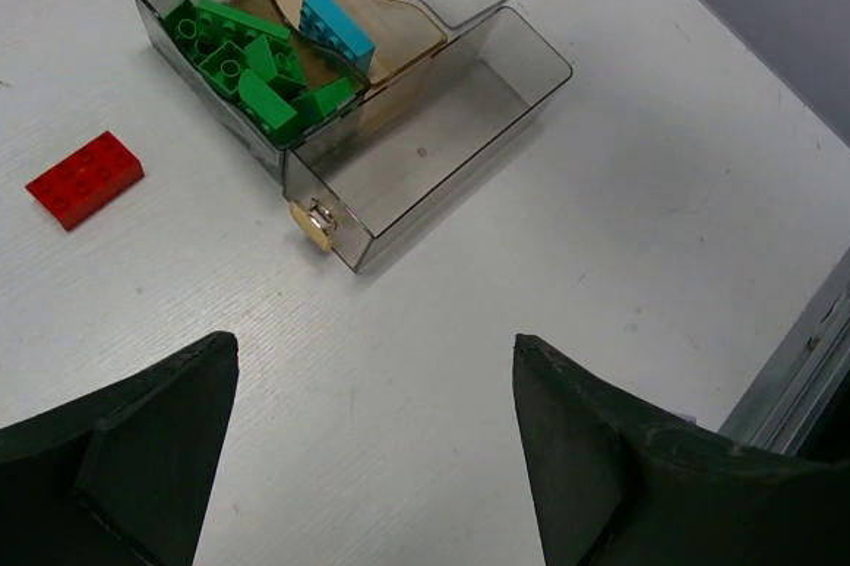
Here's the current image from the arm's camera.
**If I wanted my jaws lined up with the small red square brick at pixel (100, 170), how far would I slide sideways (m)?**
left: 0.186

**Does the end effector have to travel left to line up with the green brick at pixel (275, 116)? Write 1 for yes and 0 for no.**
1

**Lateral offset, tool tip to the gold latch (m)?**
left: 0.046

